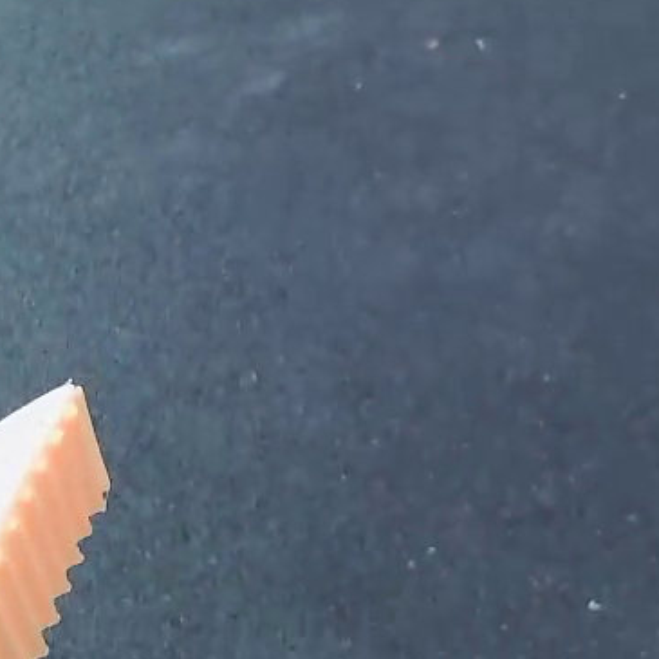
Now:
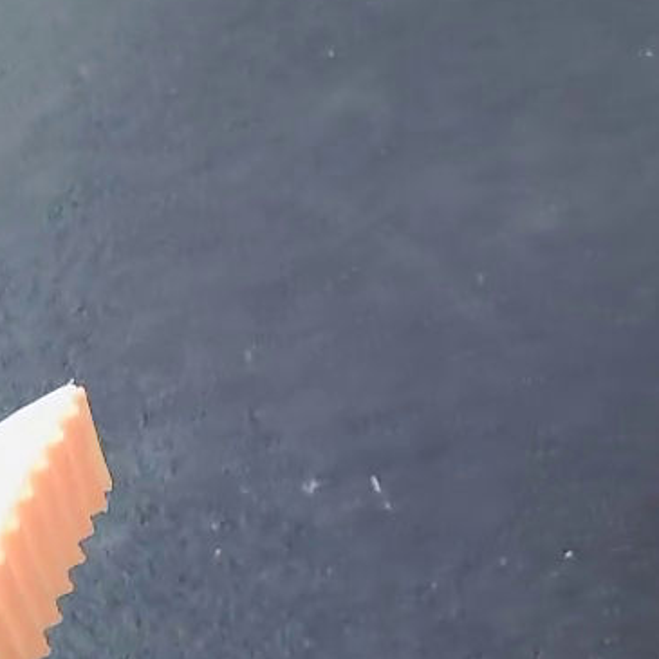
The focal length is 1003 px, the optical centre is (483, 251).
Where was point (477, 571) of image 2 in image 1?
[553, 101]
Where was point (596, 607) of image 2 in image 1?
[642, 132]
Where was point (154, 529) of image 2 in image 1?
[306, 73]
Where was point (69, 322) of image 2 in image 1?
out of view
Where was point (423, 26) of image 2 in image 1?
out of view
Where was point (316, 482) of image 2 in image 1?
[435, 42]
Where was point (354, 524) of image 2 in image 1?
[462, 68]
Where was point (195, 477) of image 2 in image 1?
[342, 39]
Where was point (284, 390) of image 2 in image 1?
out of view
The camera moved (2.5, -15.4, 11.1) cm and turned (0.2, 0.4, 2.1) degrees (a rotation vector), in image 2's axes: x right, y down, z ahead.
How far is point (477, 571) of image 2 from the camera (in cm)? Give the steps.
In image 1: (553, 101)
Lens distortion: too large to triangulate
Depth ≈ 28.3 cm
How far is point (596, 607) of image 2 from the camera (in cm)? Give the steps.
In image 1: (642, 132)
Lens distortion: too large to triangulate
Depth ≈ 27.9 cm
